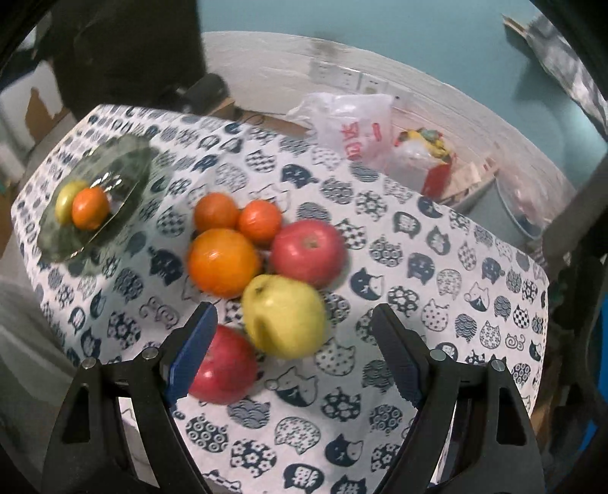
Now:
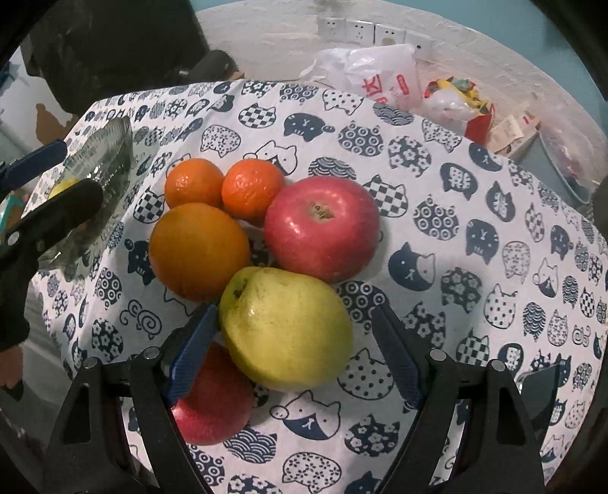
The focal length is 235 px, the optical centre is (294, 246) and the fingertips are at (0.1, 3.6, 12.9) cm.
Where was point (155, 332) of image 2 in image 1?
[173, 323]
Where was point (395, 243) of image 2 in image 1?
[355, 267]
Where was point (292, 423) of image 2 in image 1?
[281, 393]
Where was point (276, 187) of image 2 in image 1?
[278, 223]
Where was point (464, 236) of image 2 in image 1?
[407, 264]
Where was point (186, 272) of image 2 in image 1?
[218, 276]
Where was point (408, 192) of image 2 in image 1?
[367, 232]
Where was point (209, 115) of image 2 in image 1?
[223, 154]
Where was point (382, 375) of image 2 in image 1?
[346, 358]
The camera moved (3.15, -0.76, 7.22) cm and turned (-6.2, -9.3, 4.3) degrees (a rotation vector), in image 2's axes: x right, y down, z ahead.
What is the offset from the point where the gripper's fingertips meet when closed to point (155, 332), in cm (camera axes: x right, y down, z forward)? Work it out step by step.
Same point in image 1: (173, 323)
Lens distortion: too large to triangulate
Estimated depth ≈ 15.8 cm
Right of the camera ≈ -11.3 cm
Down from the camera ≈ 7.0 cm
Offset = (right, down, depth) − fingertips = (-11.3, 7.0, 15.8) − (0.1, 3.6, 12.9) = (-11.4, 3.4, 2.9) cm
If I closed now, would that point be between the fingertips? no
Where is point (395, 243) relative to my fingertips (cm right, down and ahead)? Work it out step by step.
Same point in image 1: (355, 267)
Lens distortion: small
With the camera's turn undone = (355, 267) rotated by (6.2, 9.3, -4.3) degrees = (398, 236)
Disparity in y = 236 − 243 = -7 px, too small to triangulate
Estimated depth ≈ 16.8 cm
Right of the camera ≈ 7.7 cm
Down from the camera ≈ -0.2 cm
Offset = (right, down, depth) − fingertips = (7.7, -0.2, 16.8) − (0.1, 3.6, 12.9) = (7.6, -3.8, 3.9) cm
If I closed now, would that point be between the fingertips? no
